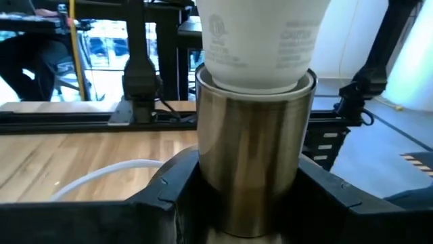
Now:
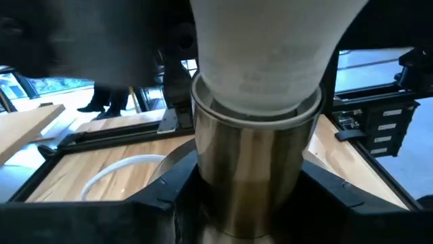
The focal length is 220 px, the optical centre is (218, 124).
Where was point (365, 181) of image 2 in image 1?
hidden
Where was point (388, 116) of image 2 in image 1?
[327, 138]
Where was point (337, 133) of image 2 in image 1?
hidden
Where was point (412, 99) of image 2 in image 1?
[345, 125]
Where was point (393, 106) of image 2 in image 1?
[331, 129]
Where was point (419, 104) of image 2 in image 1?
[349, 131]
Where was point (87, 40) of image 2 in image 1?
out of view
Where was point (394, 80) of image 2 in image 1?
[333, 108]
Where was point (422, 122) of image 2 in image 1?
[344, 150]
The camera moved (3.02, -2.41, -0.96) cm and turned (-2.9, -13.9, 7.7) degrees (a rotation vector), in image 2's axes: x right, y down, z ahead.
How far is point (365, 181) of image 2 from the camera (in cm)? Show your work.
In image 1: hidden, so can't triangulate
Depth by eye ~ 38.8 cm
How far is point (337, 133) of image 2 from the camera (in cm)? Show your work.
In image 1: hidden, so can't triangulate
Depth by eye ~ 50.5 cm
